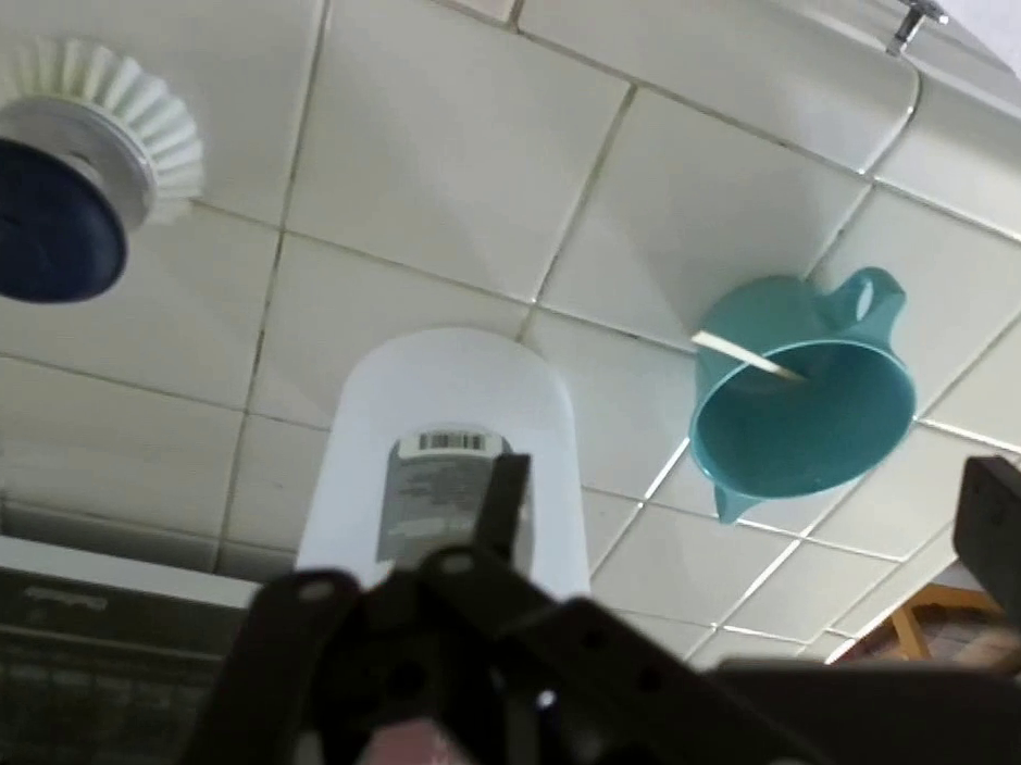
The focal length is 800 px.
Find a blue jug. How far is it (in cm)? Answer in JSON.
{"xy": [813, 429], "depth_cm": 37.5}
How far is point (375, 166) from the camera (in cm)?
32.0
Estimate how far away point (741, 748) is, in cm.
7.2
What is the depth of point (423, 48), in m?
0.29
